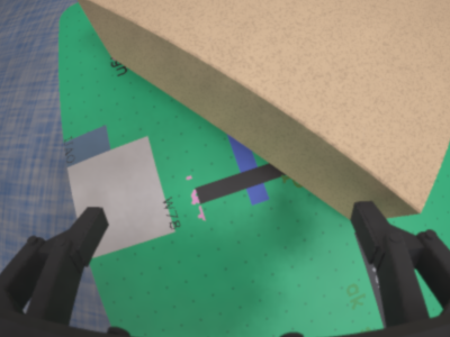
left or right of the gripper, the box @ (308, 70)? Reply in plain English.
The box @ (308, 70) lies to the gripper's right.
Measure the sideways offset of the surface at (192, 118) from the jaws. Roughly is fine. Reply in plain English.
In the left-right direction, the surface at (192, 118) is displaced from the claw by 0.02 m to the left.
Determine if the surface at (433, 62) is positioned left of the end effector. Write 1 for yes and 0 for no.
0
